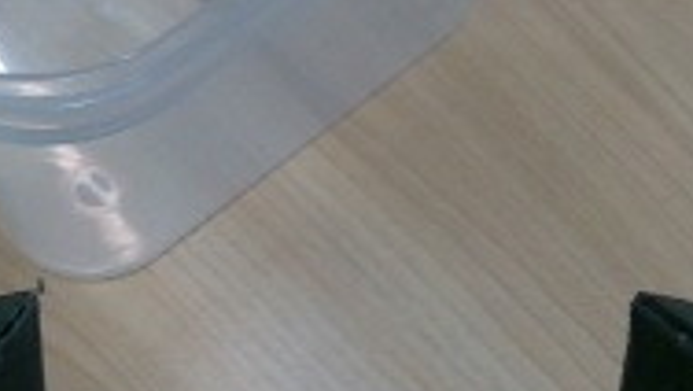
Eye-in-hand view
### Please tell me the depth of pixel x=525, y=193 as seen from the camera. Reply in plain English.
Roughly 0.254 m.

### Work out how far pixel x=425, y=359 is from the camera's viewpoint. Reply in plain English.
Maybe 0.225 m.

### Find the depth of pixel x=503, y=112. Reply in plain English.
Roughly 0.265 m from the viewpoint.

